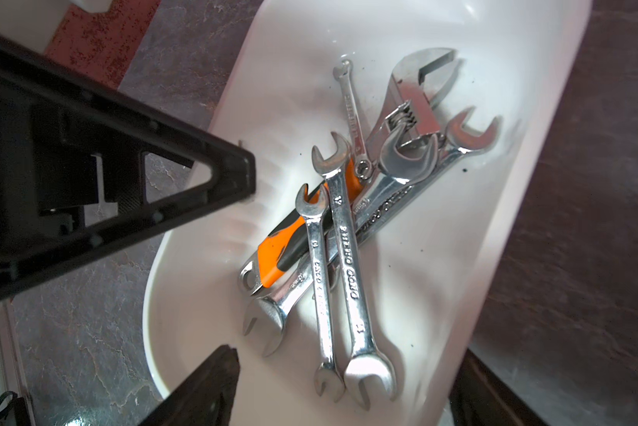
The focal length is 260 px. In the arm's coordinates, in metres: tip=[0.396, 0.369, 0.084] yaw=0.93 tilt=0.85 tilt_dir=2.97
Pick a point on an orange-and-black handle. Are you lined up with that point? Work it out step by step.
Orange-and-black handle: pixel (280, 246)
Where the gripper would land if it went straight down: (386, 338)
Error right in the image ≈ -0.066 m
Error up in the image ≈ 0.050 m
Image right, in the arm's axes = (cos(yaw), sin(yaw)) = (cos(0.93), sin(0.93)) = (0.598, 0.802)
Image up, in the arm's axes = (-sin(yaw), cos(yaw)) = (-0.802, 0.598)
Move = error right × image right + error up × image up = -0.066 × (0.598, 0.802) + 0.050 × (-0.802, 0.598) = (-0.080, -0.023) m
Goal = tip + move = (0.396, 0.369) + (-0.080, -0.023) = (0.316, 0.346) m
Distance to move = √((-0.080)² + (-0.023)²) = 0.083 m
Lined up (within 0.02 m)? 0.083 ≥ 0.02, so no
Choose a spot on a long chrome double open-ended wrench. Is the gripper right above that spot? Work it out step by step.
Long chrome double open-ended wrench: pixel (349, 266)
Where the gripper would land if it went straight down: (386, 338)
Error right in the image ≈ -0.017 m
Error up in the image ≈ 0.036 m
Image right, in the arm's axes = (cos(yaw), sin(yaw)) = (cos(0.93), sin(0.93)) = (0.598, 0.802)
Image up, in the arm's axes = (-sin(yaw), cos(yaw)) = (-0.802, 0.598)
Move = error right × image right + error up × image up = -0.017 × (0.598, 0.802) + 0.036 × (-0.802, 0.598) = (-0.039, 0.008) m
Goal = tip + move = (0.396, 0.369) + (-0.039, 0.008) = (0.357, 0.377) m
Distance to move = √((-0.039)² + 0.008²) = 0.040 m
Lined up (within 0.02 m)? 0.040 ≥ 0.02, so no
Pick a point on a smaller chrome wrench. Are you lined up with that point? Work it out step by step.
Smaller chrome wrench: pixel (320, 282)
Where the gripper would land if it went straight down: (386, 338)
Error right in the image ≈ -0.036 m
Error up in the image ≈ 0.028 m
Image right, in the arm's axes = (cos(yaw), sin(yaw)) = (cos(0.93), sin(0.93)) = (0.598, 0.802)
Image up, in the arm's axes = (-sin(yaw), cos(yaw)) = (-0.802, 0.598)
Move = error right × image right + error up × image up = -0.036 × (0.598, 0.802) + 0.028 × (-0.802, 0.598) = (-0.044, -0.012) m
Goal = tip + move = (0.396, 0.369) + (-0.044, -0.012) = (0.352, 0.357) m
Distance to move = √((-0.044)² + (-0.012)²) = 0.046 m
Lined up (within 0.02 m)? 0.046 ≥ 0.02, so no
